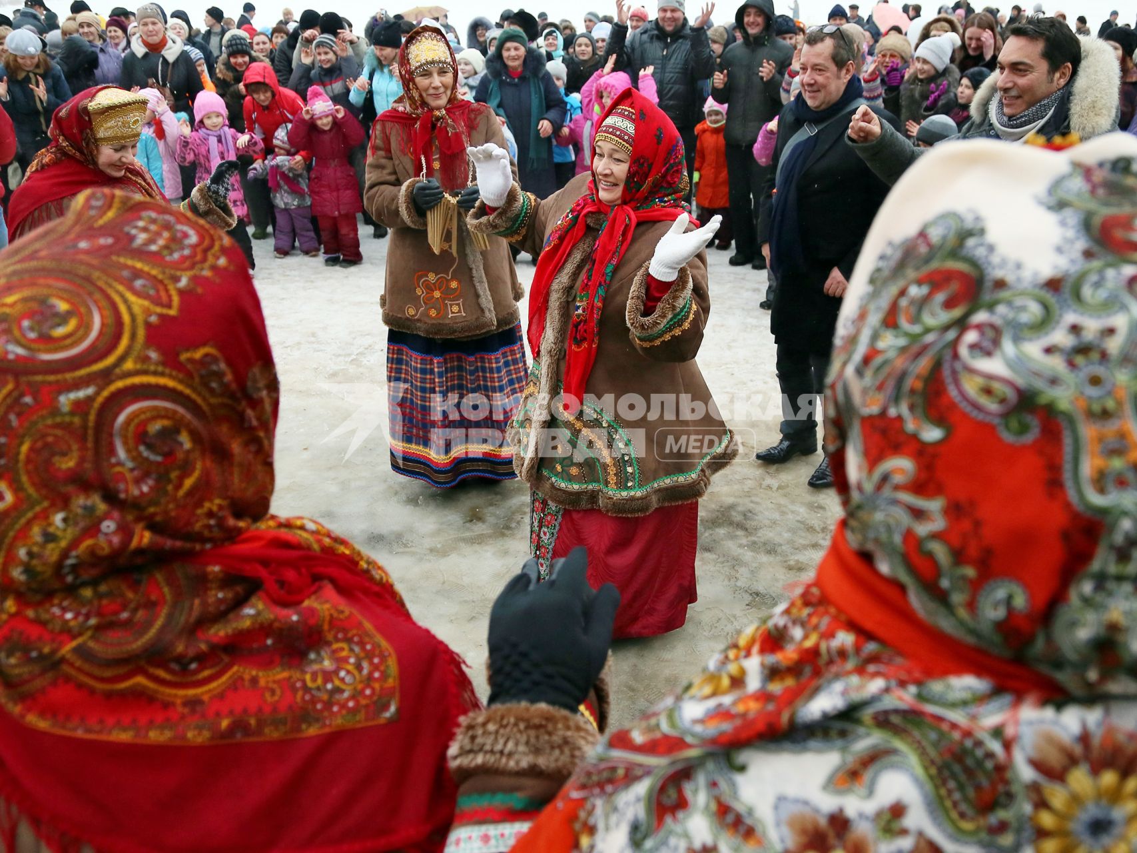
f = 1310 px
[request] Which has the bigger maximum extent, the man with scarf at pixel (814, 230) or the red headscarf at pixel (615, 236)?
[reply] Going with the man with scarf.
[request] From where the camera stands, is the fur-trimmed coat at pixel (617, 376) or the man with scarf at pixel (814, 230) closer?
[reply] The fur-trimmed coat.
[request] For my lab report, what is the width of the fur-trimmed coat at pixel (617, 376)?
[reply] 1.7 feet or so.
